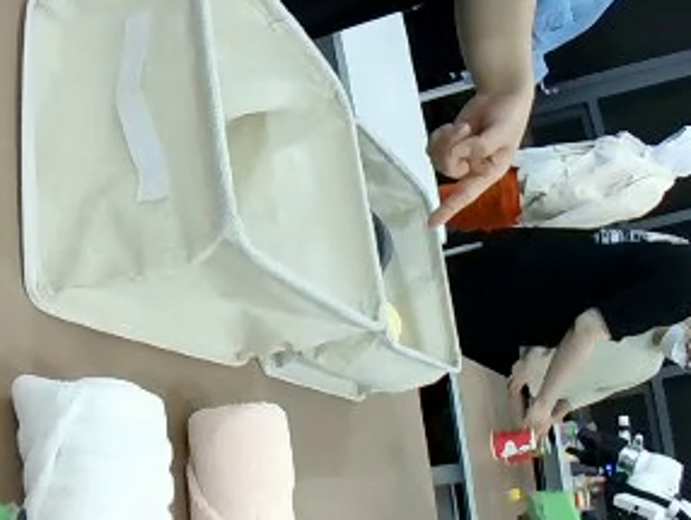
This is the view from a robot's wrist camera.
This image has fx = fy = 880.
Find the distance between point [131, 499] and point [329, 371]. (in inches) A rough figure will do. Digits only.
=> 17
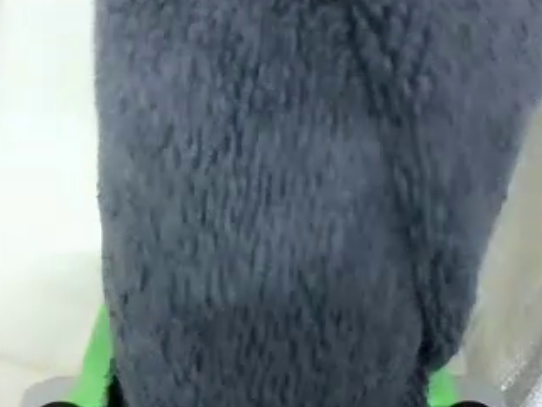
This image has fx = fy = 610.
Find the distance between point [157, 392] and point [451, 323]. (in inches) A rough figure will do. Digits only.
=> 2
